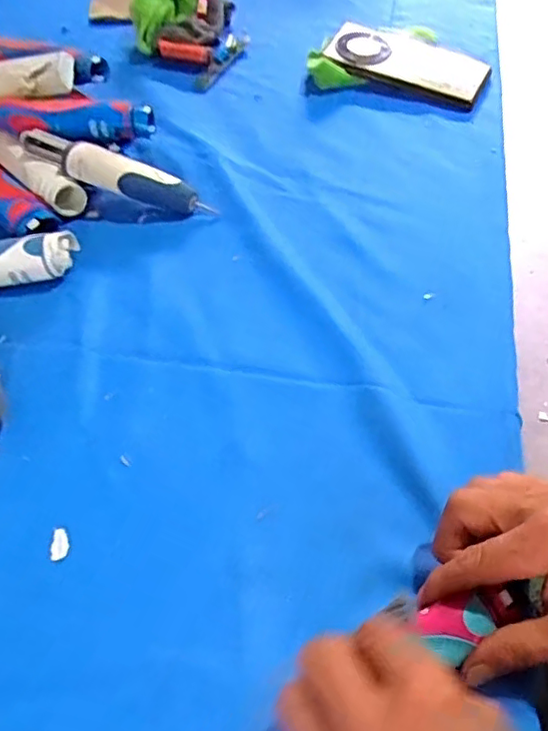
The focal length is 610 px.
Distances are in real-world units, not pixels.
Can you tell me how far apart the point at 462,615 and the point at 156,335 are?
0.986 feet

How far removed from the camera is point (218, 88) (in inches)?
26.59

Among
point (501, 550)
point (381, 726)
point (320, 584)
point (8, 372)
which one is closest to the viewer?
point (381, 726)

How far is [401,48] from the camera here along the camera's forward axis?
0.642m

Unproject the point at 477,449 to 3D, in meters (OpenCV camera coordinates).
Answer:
(0.137, 0.058, 0.385)

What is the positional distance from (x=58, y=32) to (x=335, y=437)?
60.3cm

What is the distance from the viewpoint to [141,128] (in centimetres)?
58.2

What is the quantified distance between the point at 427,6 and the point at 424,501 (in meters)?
0.618

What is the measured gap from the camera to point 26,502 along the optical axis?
41.5 cm

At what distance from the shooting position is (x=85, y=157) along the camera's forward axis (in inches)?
21.72

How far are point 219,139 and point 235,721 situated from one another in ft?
1.627

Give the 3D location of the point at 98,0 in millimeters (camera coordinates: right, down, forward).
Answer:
(-180, -404, 823)

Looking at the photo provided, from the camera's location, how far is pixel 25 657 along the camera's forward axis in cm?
35.4

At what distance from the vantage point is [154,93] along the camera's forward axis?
685 millimetres

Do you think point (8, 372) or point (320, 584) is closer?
point (320, 584)

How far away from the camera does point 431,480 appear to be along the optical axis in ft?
1.229

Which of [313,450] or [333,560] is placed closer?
[333,560]

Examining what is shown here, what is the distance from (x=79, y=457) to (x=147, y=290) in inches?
5.77

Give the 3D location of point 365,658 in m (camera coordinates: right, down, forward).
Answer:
(0.038, 0.121, 0.236)

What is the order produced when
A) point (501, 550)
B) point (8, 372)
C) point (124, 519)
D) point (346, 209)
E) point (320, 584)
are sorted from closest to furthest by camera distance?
point (501, 550) → point (320, 584) → point (124, 519) → point (8, 372) → point (346, 209)

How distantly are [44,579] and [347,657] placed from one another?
20.9 cm

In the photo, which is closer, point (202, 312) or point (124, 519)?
point (124, 519)

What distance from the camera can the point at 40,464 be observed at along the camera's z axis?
43.1cm
